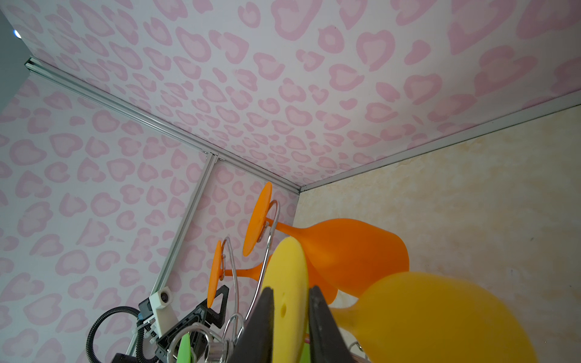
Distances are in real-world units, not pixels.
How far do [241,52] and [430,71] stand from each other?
0.340 metres

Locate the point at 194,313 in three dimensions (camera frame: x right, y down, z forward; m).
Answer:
(-0.155, 0.201, 0.334)

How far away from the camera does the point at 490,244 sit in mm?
298

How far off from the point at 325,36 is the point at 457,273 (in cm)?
41.2

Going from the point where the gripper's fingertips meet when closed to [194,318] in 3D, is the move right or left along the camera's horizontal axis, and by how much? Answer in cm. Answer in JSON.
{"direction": "left", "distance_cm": 15.2}

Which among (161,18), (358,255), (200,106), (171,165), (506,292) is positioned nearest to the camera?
(358,255)

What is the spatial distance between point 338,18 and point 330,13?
1.3cm

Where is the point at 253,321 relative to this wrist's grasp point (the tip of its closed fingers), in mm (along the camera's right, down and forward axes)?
(-11, -5, -23)

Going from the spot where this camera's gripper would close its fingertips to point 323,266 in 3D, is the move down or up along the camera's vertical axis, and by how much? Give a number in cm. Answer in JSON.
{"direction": "down", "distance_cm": 3.3}

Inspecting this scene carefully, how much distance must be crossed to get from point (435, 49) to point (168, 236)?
2.747ft

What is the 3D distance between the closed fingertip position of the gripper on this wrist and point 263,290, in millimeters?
12

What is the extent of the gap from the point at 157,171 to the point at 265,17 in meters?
0.618

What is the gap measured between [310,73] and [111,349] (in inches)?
35.19

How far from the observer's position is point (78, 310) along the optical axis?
0.580 m

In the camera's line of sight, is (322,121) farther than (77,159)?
No

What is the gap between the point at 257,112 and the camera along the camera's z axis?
55.4 cm

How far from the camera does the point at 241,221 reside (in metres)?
0.833

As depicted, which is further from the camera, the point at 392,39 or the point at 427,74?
the point at 427,74

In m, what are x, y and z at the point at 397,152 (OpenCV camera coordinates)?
(0.279, -0.074, 0.523)

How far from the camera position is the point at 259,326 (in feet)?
0.227

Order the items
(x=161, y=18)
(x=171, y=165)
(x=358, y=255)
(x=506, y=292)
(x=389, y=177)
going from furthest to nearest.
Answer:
(x=171, y=165) → (x=389, y=177) → (x=161, y=18) → (x=506, y=292) → (x=358, y=255)

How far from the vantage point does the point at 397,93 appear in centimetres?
38.0

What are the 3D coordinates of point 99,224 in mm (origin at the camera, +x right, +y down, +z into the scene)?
(-589, 120, 631)

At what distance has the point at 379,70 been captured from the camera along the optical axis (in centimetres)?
35.2

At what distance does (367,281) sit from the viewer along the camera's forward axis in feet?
0.697

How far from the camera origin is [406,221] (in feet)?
1.385
